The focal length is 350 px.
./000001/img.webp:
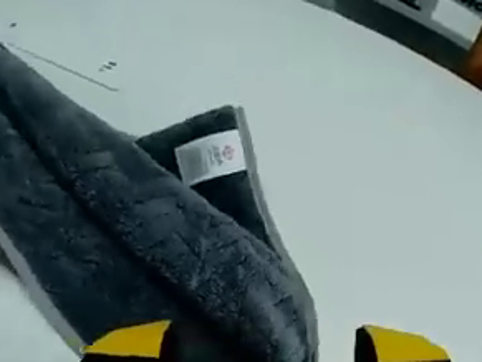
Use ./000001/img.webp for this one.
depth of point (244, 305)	0.190 metres.
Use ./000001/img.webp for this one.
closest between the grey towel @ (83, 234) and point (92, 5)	The grey towel @ (83, 234).
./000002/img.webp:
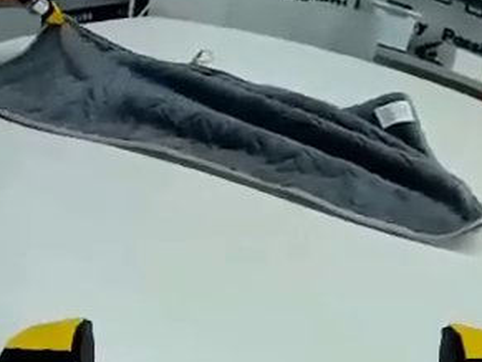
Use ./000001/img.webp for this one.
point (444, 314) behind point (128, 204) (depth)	0.046 metres.
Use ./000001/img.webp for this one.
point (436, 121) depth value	0.486 metres.
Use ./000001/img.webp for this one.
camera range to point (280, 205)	0.292 metres.
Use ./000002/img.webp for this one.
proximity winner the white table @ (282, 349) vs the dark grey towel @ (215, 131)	The white table.
